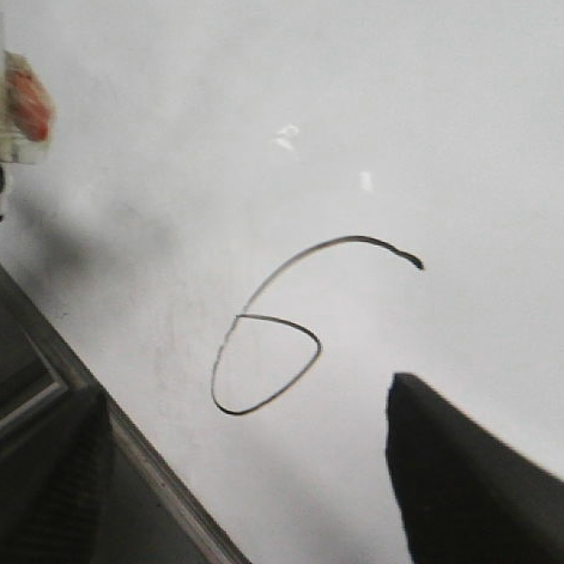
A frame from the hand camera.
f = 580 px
[INFO] tool-frame move to the board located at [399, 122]: right: 6.8 centimeters, then up: 3.8 centimeters, then forward: 16.4 centimeters
